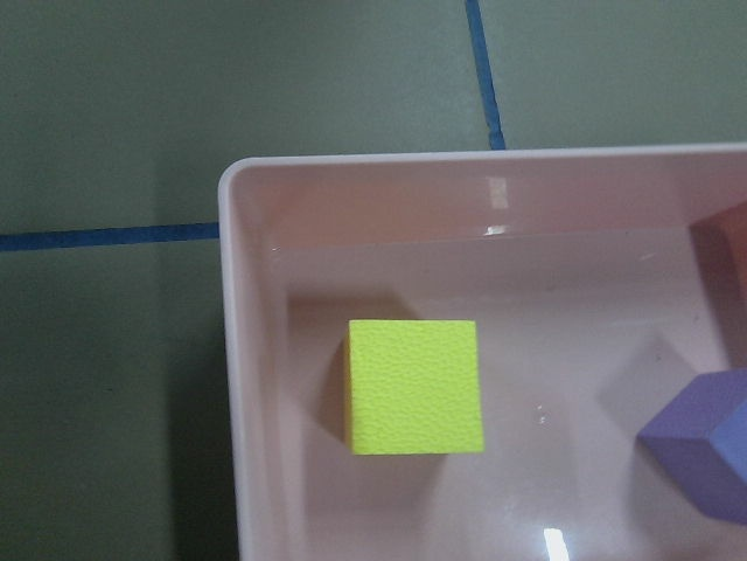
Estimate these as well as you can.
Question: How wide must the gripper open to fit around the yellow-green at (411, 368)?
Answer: Just about 6.3 centimeters.

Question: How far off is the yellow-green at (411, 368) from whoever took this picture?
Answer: 25.5 centimeters.

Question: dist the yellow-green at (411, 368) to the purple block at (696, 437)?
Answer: About 15.2 centimeters, straight-line.

